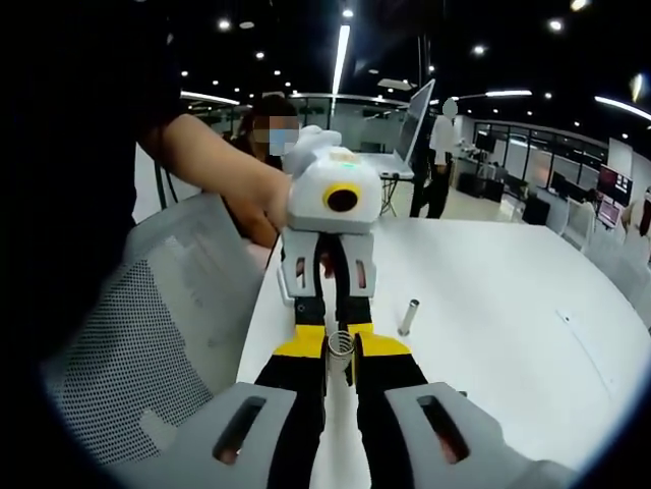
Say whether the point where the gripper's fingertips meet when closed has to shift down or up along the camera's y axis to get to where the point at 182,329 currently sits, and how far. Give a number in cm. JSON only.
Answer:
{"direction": "down", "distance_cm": 3.5}

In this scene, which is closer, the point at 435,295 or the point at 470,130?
the point at 435,295

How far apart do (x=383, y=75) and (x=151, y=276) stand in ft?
18.96

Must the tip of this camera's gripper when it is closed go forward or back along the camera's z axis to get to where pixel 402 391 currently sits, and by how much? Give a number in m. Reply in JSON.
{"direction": "back", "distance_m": 0.072}

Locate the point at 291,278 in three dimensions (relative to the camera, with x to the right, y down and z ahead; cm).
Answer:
(-3.3, 3.0, 16.5)

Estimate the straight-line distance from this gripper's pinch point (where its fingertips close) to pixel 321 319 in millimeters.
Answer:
29

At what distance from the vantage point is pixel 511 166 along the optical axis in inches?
156.16

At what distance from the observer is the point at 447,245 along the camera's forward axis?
1.633 feet

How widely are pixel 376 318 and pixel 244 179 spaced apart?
0.26 metres

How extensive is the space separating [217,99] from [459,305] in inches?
260.26

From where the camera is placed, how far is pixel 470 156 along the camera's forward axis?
4.26m

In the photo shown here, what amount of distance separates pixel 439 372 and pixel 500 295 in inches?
9.29

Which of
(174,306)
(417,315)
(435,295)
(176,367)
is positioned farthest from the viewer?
(435,295)

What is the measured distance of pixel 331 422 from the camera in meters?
0.16

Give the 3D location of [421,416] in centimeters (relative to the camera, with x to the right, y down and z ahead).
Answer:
(2.4, 4.8, 4.1)

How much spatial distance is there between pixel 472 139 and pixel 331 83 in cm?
424.8

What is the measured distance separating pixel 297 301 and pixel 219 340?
0.508 ft

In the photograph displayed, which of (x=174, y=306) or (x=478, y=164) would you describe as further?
(x=478, y=164)

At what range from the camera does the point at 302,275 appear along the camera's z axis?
16.7 cm

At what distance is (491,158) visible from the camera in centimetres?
442.8

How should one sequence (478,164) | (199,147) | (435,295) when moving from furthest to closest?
(478,164) → (435,295) → (199,147)

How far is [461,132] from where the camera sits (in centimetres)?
487.0

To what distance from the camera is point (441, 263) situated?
42.2cm

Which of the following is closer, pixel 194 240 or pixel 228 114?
pixel 194 240

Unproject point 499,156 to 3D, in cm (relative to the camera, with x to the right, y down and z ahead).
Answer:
(451.0, -228.6, 421.8)

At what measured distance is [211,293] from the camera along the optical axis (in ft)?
0.79

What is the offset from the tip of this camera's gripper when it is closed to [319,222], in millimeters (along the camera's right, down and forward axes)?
(-15, -76, 48)
